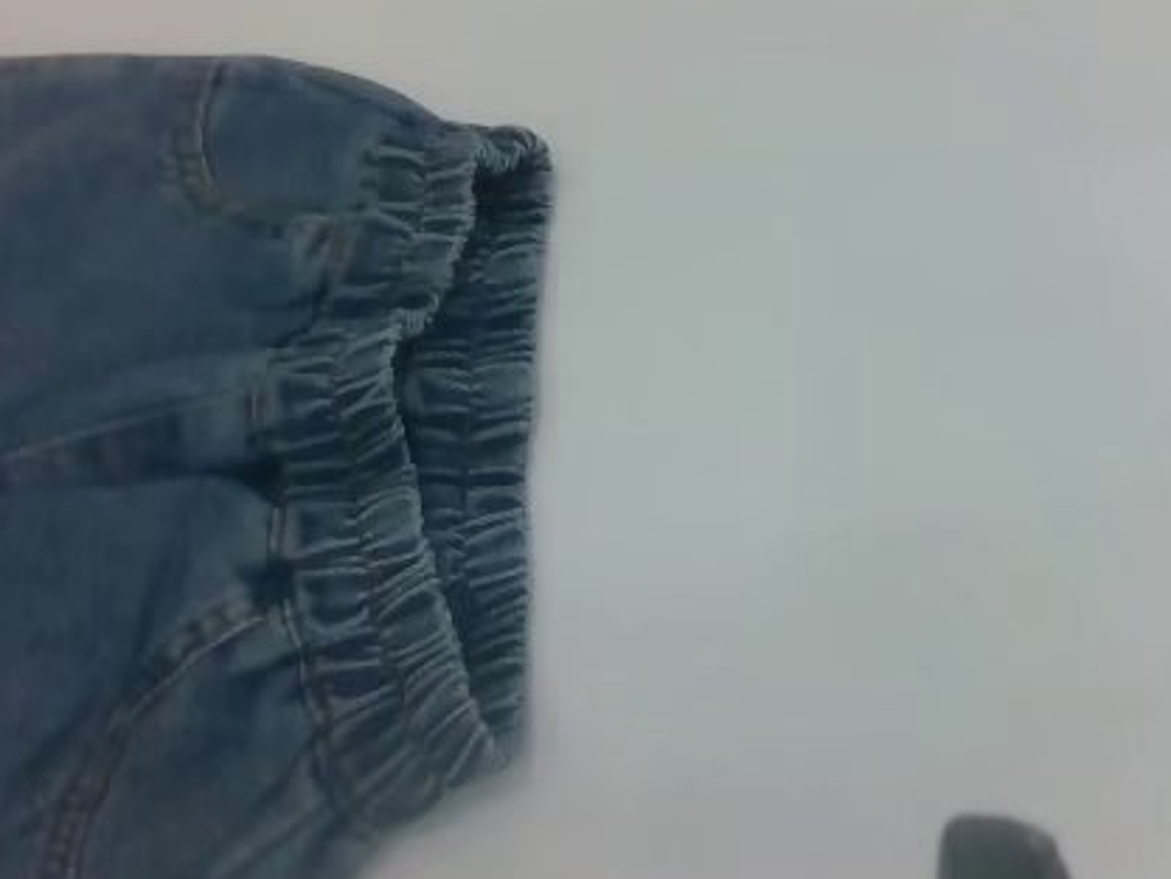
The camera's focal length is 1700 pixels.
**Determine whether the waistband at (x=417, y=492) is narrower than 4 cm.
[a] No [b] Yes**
a

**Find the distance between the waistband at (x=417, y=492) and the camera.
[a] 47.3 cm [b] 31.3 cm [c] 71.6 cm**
a

